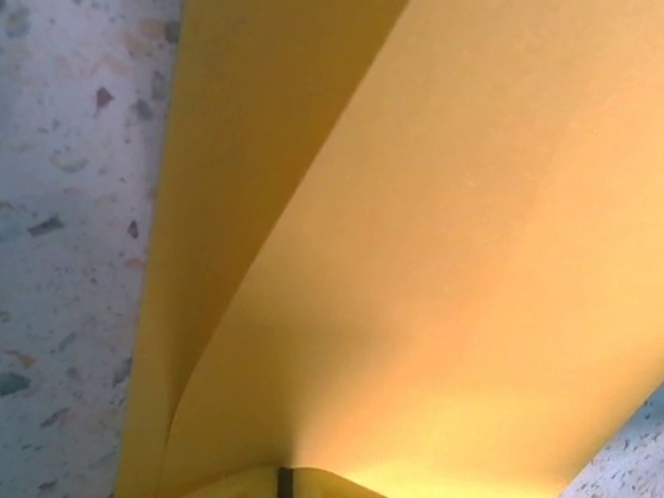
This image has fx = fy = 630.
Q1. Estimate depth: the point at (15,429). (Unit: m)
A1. 0.07 meters from the camera.

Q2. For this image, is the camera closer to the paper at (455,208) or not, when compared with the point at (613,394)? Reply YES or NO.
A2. YES

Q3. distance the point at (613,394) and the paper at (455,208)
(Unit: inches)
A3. approx 3 inches

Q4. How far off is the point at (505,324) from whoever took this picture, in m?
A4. The point at (505,324) sits about 0.11 meters away.

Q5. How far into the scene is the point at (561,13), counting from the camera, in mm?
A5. I'd estimate 83 millimeters.

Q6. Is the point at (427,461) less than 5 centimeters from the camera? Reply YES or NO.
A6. NO

